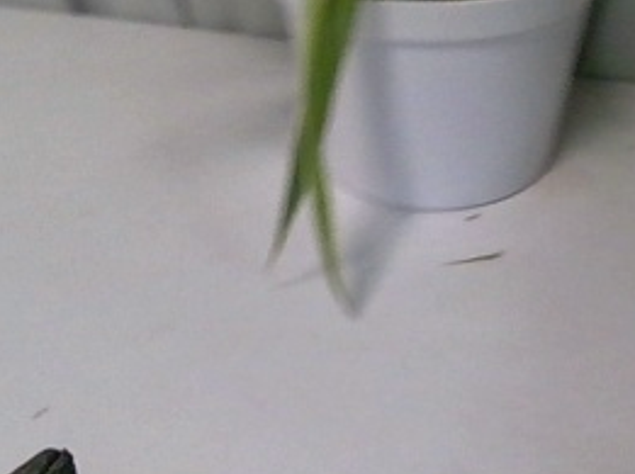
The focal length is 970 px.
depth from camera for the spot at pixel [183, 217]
589 millimeters from the camera.
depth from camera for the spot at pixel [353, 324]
497 millimeters from the camera.
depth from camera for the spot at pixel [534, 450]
418 millimeters from the camera.
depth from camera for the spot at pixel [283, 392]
462 millimeters from the camera.
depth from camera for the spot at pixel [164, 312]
519 millimeters from the camera.
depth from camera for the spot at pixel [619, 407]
434 millimeters from the camera.
